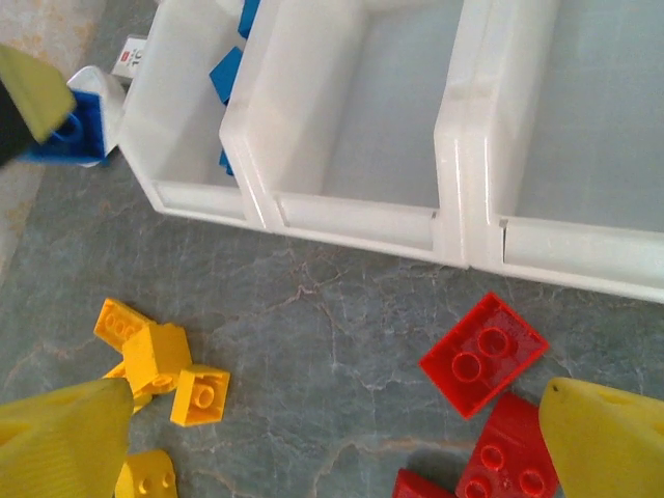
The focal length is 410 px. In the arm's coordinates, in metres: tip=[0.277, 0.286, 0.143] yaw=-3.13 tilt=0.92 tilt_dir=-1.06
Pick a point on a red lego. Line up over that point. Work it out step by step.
Red lego: at (492, 344)
Going straight down, the gripper lands at: (463, 388)
Error right in the image ≈ 0.013 m
Error up in the image ≈ 0.018 m
Image right, in the arm's axes = (cos(yaw), sin(yaw)) = (cos(-3.13), sin(-3.13)) = (-1.000, -0.012)
Image up, in the arm's axes = (-sin(yaw), cos(yaw)) = (0.012, -1.000)
Move = error right * image right + error up * image up = 0.013 * (-1.000, -0.012) + 0.018 * (0.012, -1.000) = (-0.013, -0.018) m
Goal = tip + move = (0.277, 0.286) + (-0.013, -0.018) = (0.264, 0.268) m
Length of the move = sqrt((-0.013)^2 + (-0.018)^2) = 0.022 m
Lined up already (within 0.02 m)? 0.022 >= 0.02, so no
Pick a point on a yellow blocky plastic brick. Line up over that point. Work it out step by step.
Yellow blocky plastic brick: at (199, 404)
Going straight down, the gripper lands at: (463, 388)
Error right in the image ≈ -0.167 m
Error up in the image ≈ -0.012 m
Image right, in the arm's axes = (cos(yaw), sin(yaw)) = (cos(-3.13), sin(-3.13)) = (-1.000, -0.012)
Image up, in the arm's axes = (-sin(yaw), cos(yaw)) = (0.012, -1.000)
Move = error right * image right + error up * image up = -0.167 * (-1.000, -0.012) + (-0.012) * (0.012, -1.000) = (0.167, 0.014) m
Goal = tip + move = (0.277, 0.286) + (0.167, 0.014) = (0.444, 0.300) m
Length of the move = sqrt(0.167^2 + 0.014^2) = 0.168 m
Lined up already (within 0.02 m)? 0.168 >= 0.02, so no
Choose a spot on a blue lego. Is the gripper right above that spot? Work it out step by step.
Blue lego: at (222, 77)
Going straight down, the gripper lands at: (463, 388)
Error right in the image ≈ -0.153 m
Error up in the image ≈ 0.220 m
Image right, in the arm's axes = (cos(yaw), sin(yaw)) = (cos(-3.13), sin(-3.13)) = (-1.000, -0.012)
Image up, in the arm's axes = (-sin(yaw), cos(yaw)) = (0.012, -1.000)
Move = error right * image right + error up * image up = -0.153 * (-1.000, -0.012) + 0.220 * (0.012, -1.000) = (0.156, -0.218) m
Goal = tip + move = (0.277, 0.286) + (0.156, -0.218) = (0.433, 0.068) m
Length of the move = sqrt(0.156^2 + (-0.218)^2) = 0.268 m
Lined up (within 0.02 m)? 0.268 >= 0.02, so no
